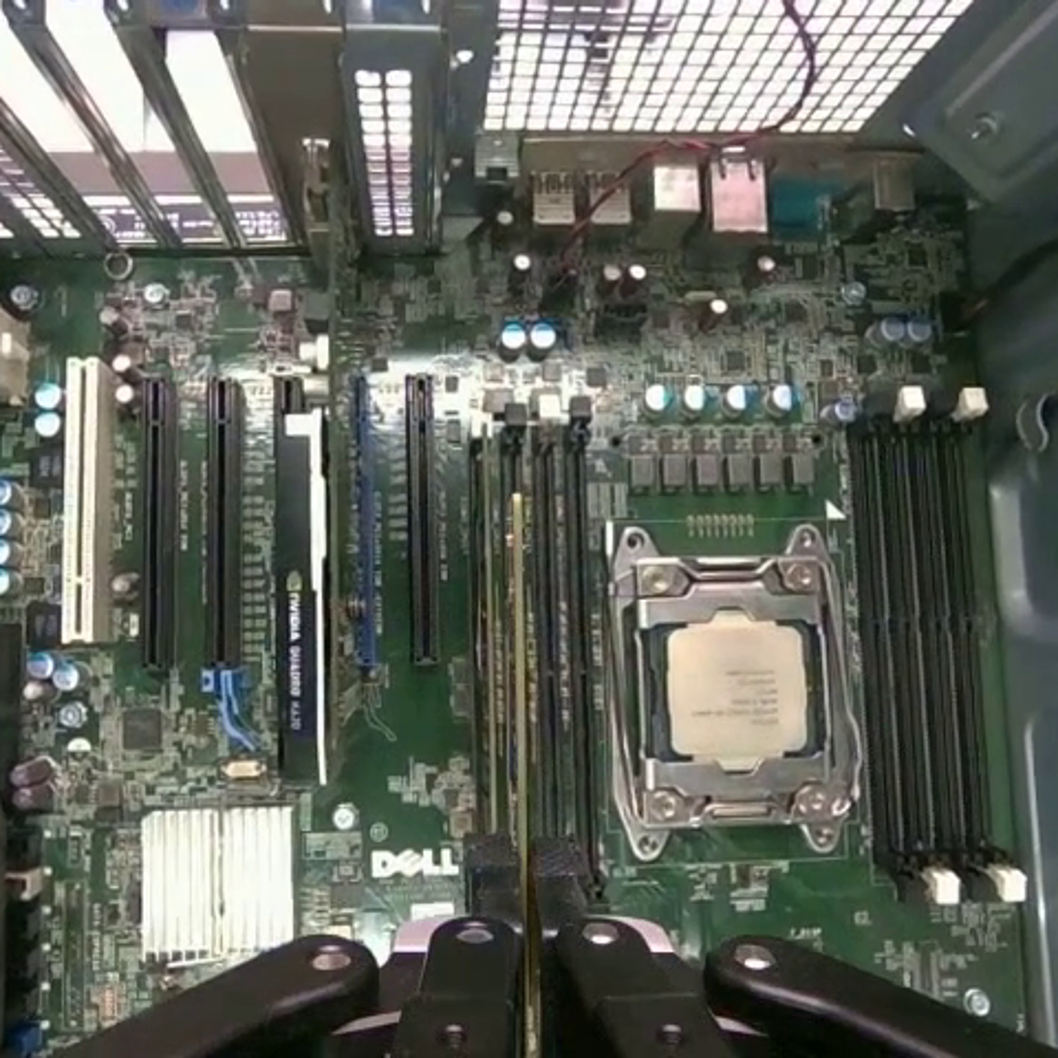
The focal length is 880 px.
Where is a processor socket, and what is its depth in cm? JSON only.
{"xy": [735, 686], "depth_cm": 26.8}
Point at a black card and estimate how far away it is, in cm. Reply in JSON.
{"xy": [300, 640], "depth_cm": 20.2}
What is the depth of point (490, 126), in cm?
24.8
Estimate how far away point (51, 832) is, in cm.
26.2
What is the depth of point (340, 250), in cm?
21.9
